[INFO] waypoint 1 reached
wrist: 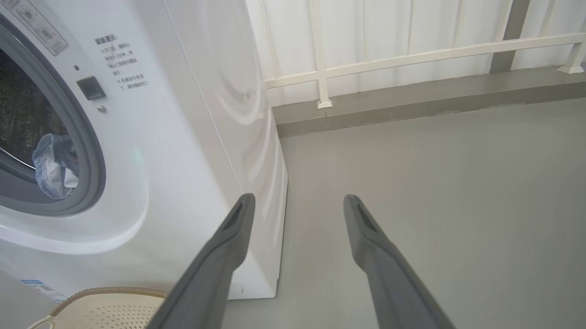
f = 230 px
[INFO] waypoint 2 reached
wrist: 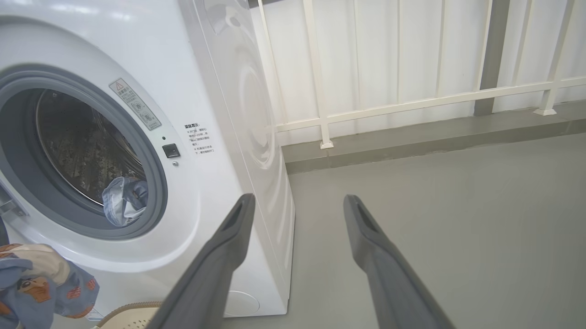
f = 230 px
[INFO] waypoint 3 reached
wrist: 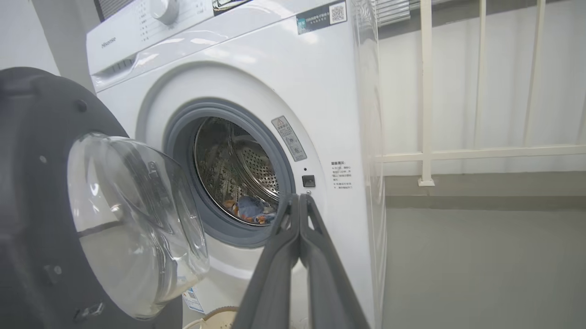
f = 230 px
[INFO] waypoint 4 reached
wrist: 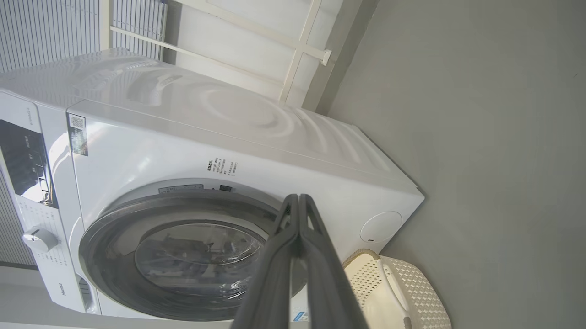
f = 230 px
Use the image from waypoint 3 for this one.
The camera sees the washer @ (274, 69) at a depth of 13.1 inches.
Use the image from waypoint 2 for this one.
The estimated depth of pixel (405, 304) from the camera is 2.4 inches.
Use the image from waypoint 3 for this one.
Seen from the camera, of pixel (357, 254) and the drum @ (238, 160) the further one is the drum @ (238, 160).
